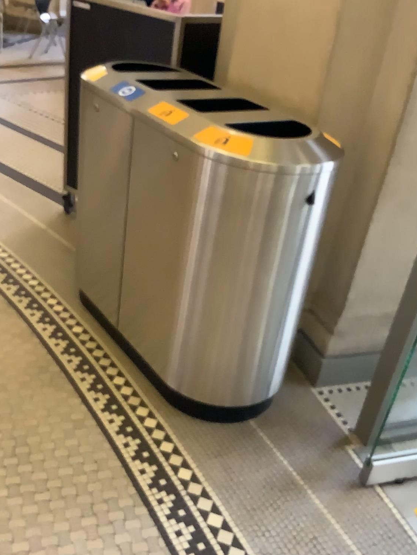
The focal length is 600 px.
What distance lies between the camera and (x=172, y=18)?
2.66m

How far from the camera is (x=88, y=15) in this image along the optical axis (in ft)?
9.45

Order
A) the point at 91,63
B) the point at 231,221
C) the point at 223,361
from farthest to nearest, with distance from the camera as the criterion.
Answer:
the point at 91,63
the point at 223,361
the point at 231,221

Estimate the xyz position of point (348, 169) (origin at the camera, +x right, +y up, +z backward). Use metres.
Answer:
(0.52, 0.40, -2.26)

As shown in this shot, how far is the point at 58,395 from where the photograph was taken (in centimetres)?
218

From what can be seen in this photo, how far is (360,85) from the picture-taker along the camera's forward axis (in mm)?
2127

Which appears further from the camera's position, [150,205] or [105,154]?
[105,154]

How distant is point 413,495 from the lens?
201 cm

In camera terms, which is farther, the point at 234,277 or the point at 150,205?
the point at 150,205

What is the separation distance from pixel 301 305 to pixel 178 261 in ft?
2.65

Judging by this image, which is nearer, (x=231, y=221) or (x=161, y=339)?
(x=231, y=221)

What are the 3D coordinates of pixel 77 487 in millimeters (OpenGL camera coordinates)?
(-402, -646, -1832)

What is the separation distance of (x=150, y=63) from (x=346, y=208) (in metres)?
1.16

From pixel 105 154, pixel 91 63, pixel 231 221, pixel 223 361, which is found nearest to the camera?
pixel 231 221

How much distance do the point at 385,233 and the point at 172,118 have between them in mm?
918

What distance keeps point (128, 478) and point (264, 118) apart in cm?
127

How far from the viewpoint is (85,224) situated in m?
2.39

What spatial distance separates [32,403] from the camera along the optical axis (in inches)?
83.7

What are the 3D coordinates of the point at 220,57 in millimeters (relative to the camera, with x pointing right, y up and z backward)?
(48, 909, -2508)

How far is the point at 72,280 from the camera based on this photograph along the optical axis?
288 centimetres

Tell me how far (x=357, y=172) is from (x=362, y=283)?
43 centimetres

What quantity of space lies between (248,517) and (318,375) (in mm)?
768

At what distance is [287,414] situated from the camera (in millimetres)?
2285
